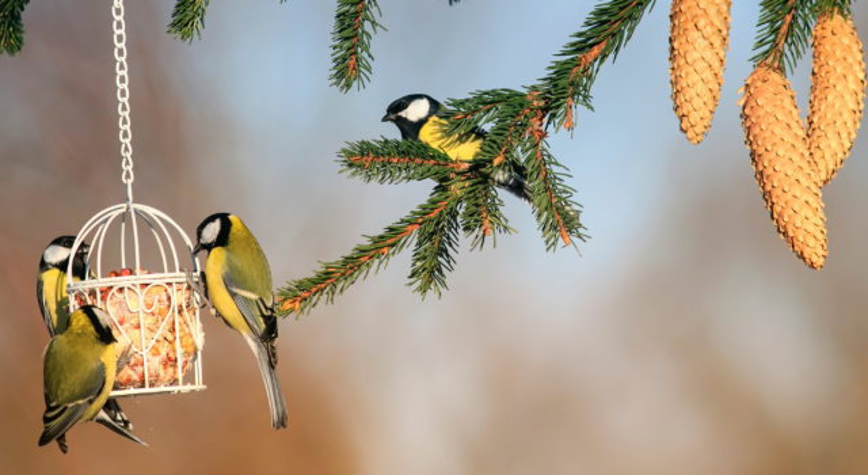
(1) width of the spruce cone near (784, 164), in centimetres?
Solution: approximately 3.4 centimetres
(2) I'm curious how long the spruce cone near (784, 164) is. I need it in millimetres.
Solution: approximately 125 millimetres
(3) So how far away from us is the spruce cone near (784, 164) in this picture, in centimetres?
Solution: approximately 56.8 centimetres
